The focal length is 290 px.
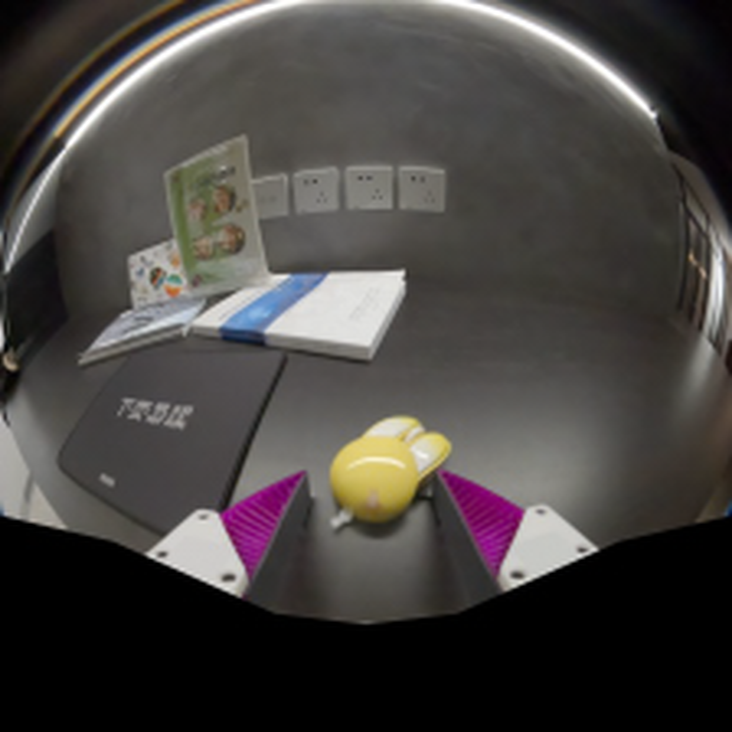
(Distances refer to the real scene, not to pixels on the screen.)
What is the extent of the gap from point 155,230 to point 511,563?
0.84 metres

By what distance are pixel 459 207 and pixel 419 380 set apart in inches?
15.31

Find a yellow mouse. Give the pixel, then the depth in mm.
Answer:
[380, 478], 162 mm

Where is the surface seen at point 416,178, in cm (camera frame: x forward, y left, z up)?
(44.6, -9.4, 35.0)

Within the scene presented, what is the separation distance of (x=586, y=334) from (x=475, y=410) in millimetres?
320

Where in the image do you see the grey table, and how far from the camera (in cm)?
(524, 377), 29.5 cm

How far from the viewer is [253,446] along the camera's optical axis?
226 millimetres

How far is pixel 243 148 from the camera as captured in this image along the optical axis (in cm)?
35.8

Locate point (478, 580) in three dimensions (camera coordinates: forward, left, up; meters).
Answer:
(0.069, -0.038, -0.072)

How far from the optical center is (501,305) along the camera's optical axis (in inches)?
18.25

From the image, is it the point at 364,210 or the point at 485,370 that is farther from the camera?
the point at 364,210

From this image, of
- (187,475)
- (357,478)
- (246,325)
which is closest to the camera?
(357,478)

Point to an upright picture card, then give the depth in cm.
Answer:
[214,204], 42.1 cm

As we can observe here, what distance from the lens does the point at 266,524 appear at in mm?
103

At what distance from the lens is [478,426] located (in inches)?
9.41

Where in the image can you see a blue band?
[269,305]

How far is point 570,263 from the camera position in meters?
0.50

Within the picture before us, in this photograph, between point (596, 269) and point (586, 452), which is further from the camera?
point (596, 269)

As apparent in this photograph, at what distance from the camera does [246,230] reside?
45.3cm

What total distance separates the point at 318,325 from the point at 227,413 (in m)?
0.16

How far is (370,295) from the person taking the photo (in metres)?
0.42
